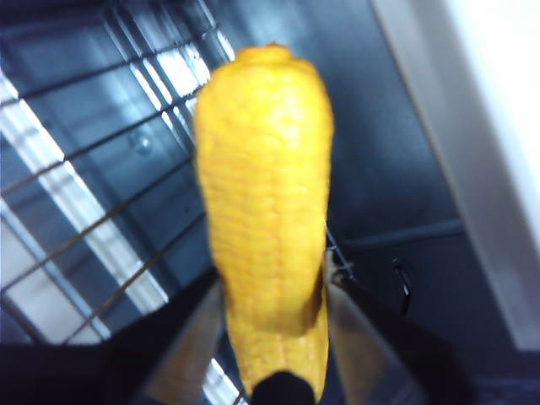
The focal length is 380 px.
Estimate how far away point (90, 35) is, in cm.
22.2
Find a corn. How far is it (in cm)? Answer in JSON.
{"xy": [266, 203], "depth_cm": 9.8}
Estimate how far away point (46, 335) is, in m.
0.181
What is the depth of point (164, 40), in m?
0.255
